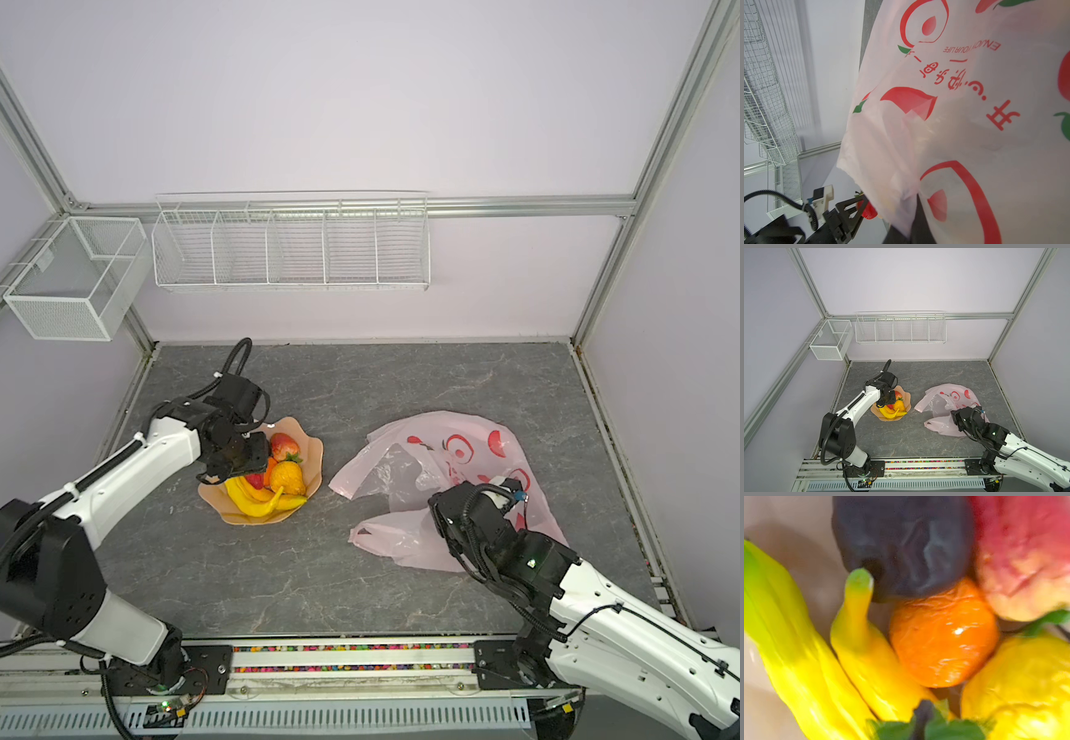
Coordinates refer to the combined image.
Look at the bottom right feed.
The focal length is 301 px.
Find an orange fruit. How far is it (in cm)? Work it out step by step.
Pixel: (943, 637)
Opposite edges: (899, 659), (994, 612)
Size in the image = √((994 - 899)² + (659 - 612)²) = 106 px
Physical size ≈ 5.2 cm
Depth = focal length · physical size / size in the image = 301 · 5.2 / 106 = 14.8 cm
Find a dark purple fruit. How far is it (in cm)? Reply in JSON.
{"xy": [901, 527], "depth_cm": 11.4}
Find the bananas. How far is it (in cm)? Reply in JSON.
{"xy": [782, 646], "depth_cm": 13.2}
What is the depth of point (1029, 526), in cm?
12.6
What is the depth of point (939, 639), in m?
0.15
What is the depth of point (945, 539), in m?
0.12
